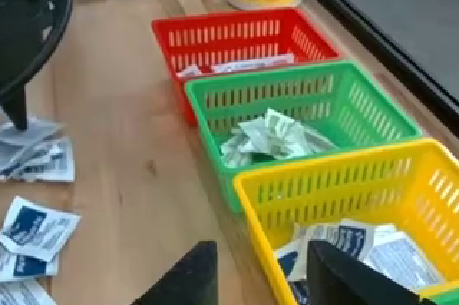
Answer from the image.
How far forward until the jaws are level with the yellow bin near (400, 184)?
Answer: 227 millimeters forward.
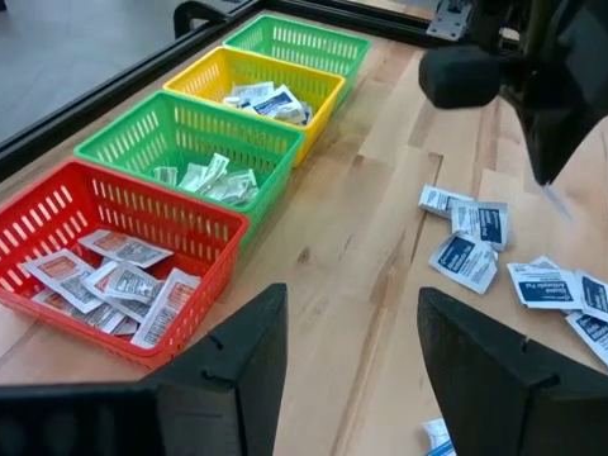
How far forward until the jaws are level with the yellow bin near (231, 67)?
Answer: 404 millimeters forward.
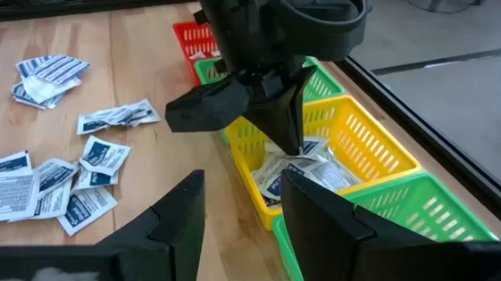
How far forward until the jaws are level with the green bin near (413, 200)?
Answer: 129 millimeters forward.
